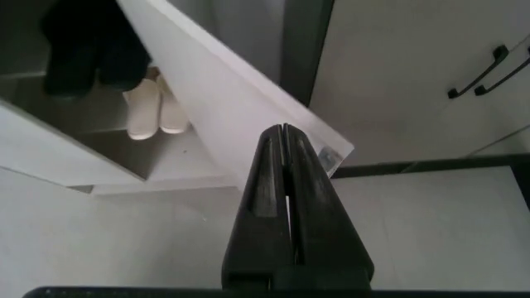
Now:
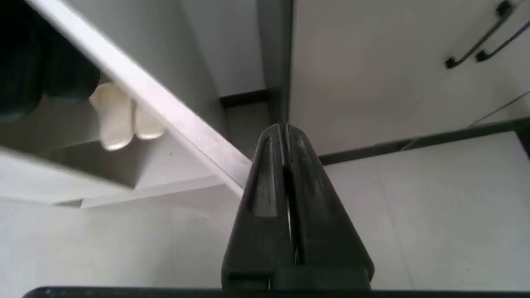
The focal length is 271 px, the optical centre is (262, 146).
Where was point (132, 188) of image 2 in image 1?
[145, 179]
